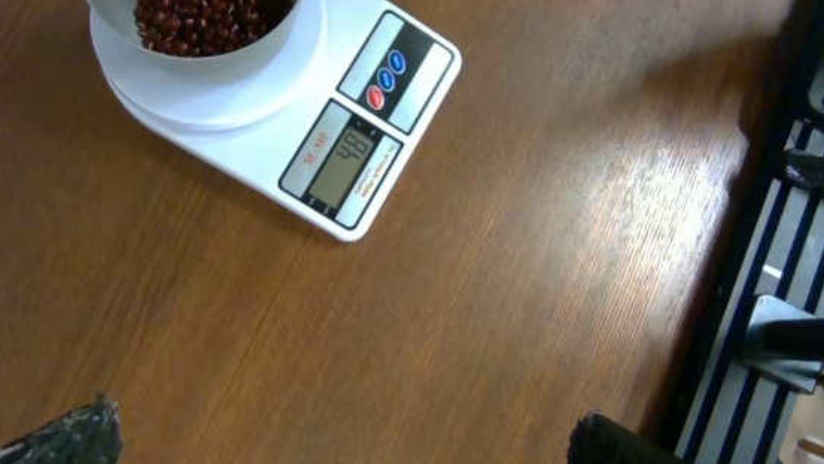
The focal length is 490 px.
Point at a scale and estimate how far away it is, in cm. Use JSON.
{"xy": [307, 123], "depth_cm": 30.4}
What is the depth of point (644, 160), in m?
0.337
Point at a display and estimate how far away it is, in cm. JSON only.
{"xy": [353, 149], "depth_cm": 30.8}
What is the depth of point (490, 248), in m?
0.322
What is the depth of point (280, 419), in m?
0.299
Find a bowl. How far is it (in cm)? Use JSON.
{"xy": [264, 49], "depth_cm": 25.8}
